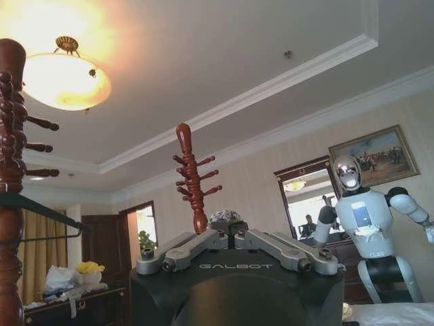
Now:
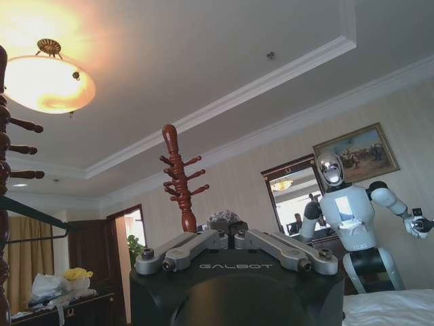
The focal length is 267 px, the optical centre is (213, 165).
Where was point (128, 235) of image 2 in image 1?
[139, 230]
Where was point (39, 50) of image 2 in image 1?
[57, 47]
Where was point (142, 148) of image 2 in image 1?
[156, 145]
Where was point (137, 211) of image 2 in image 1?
[149, 207]
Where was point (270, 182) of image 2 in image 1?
[283, 182]
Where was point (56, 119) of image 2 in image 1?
[72, 116]
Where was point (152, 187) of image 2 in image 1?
[165, 183]
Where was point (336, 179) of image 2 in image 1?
[353, 183]
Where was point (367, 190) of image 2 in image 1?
[386, 196]
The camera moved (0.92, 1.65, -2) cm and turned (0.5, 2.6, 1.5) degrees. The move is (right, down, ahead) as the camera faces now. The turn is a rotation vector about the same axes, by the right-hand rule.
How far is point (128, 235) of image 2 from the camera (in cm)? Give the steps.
In image 1: (139, 230)
Lens distortion: small
Corrected for the turn = (139, 230) rotated by (-0.5, -2.6, -1.5) degrees = (127, 235)
Parallax in x = 127 - 128 = -1 px, too small to triangulate
Estimated depth: about 526.3 cm
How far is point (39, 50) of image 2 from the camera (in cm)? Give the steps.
In image 1: (57, 47)
Lens distortion: small
Corrected for the turn = (57, 47) rotated by (-0.5, -2.6, -1.5) degrees = (38, 51)
Parallax in x = 38 - 39 = -1 px, too small to triangulate
Estimated depth: about 192.3 cm
